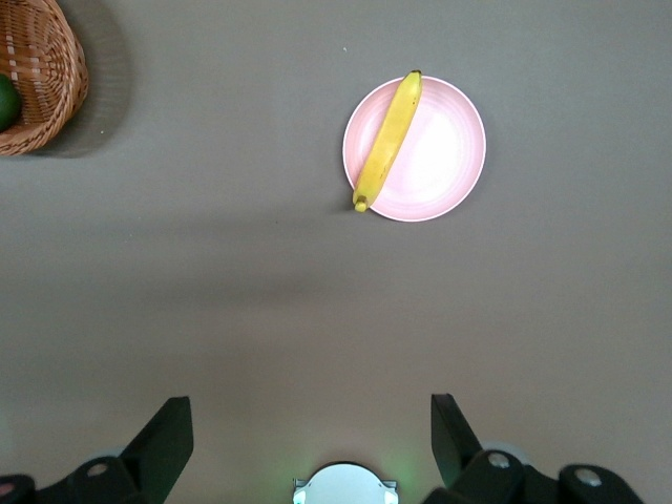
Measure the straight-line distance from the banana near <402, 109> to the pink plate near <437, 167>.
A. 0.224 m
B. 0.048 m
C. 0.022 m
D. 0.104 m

D. 0.104 m

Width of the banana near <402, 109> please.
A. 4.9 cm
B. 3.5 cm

B. 3.5 cm

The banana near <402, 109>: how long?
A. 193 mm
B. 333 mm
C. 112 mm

A. 193 mm

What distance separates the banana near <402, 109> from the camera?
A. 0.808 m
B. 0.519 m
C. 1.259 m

B. 0.519 m

